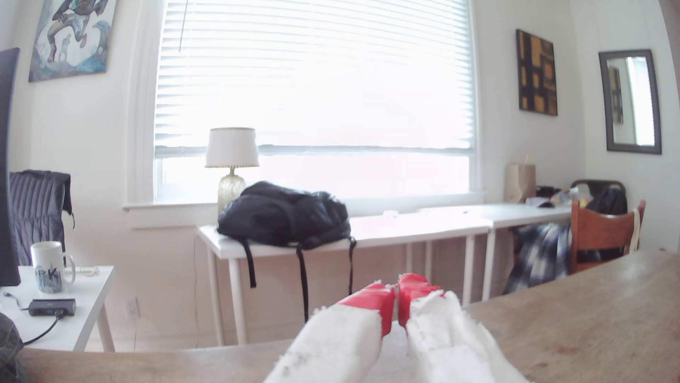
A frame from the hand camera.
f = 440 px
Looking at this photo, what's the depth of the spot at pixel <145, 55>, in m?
1.7 meters.
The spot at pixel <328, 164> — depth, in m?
2.1 meters.
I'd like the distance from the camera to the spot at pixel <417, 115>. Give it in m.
2.3 meters.
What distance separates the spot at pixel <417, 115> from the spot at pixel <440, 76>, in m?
0.3 meters.
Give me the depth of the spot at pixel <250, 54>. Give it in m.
1.9 meters.
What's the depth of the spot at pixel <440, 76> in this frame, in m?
2.3 meters.
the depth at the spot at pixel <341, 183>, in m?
2.1 meters.
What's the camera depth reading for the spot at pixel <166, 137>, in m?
1.7 meters.
